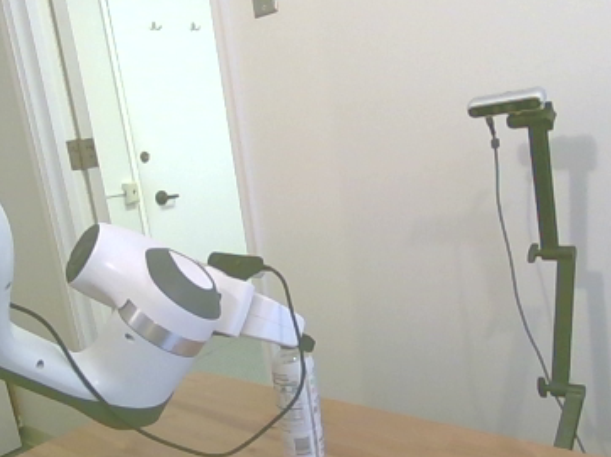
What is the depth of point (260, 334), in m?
0.752
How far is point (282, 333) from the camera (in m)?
0.767
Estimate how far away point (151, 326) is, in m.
0.637
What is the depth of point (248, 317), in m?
0.753
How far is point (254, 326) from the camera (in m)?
0.750
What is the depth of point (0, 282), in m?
0.521
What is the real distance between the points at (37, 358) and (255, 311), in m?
0.244
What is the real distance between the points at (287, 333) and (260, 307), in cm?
4.6
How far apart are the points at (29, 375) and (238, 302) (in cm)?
23.4
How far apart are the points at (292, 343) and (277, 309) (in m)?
0.046
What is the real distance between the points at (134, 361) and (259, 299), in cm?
17.0
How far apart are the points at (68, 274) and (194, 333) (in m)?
0.156
